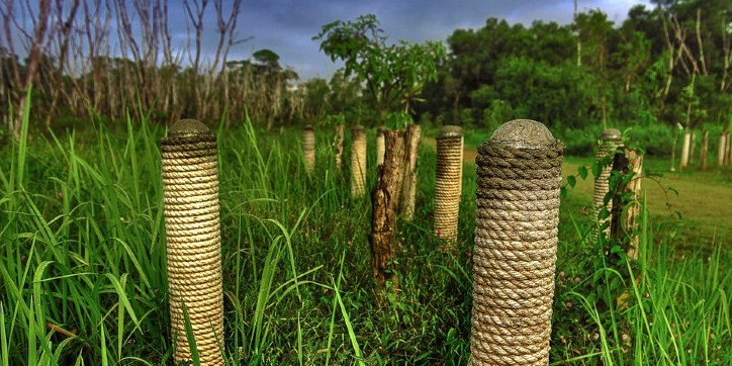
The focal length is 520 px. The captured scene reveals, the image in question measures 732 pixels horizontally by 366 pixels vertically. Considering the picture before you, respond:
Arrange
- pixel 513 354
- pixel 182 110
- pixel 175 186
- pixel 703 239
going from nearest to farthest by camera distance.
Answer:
pixel 513 354 → pixel 175 186 → pixel 703 239 → pixel 182 110

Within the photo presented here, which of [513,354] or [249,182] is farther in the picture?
[249,182]

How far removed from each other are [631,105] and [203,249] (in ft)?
56.4

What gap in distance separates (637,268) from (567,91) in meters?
14.5

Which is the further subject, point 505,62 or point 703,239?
point 505,62

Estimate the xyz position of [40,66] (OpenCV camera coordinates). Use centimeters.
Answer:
(-590, -212, 969)

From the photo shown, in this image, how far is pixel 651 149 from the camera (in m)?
11.8

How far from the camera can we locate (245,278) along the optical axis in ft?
7.49

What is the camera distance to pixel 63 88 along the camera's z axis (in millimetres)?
9065

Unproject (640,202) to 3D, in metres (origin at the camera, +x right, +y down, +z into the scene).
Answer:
(1.03, 0.07, 1.93)

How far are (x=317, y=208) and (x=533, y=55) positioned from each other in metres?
22.3

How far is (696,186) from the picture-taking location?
22.2ft

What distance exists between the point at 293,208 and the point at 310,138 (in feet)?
4.48

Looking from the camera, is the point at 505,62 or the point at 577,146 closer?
the point at 577,146

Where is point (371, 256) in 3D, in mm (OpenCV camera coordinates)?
(24, 312, 2227)

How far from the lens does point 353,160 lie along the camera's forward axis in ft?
12.9

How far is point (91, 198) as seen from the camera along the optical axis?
7.64ft

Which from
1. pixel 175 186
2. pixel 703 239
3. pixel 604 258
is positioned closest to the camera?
pixel 175 186

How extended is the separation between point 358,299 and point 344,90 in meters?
10.3

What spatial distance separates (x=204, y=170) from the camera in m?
1.44

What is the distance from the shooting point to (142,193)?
8.41ft

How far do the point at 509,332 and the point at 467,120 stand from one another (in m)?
18.0

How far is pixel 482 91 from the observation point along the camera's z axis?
1899 centimetres
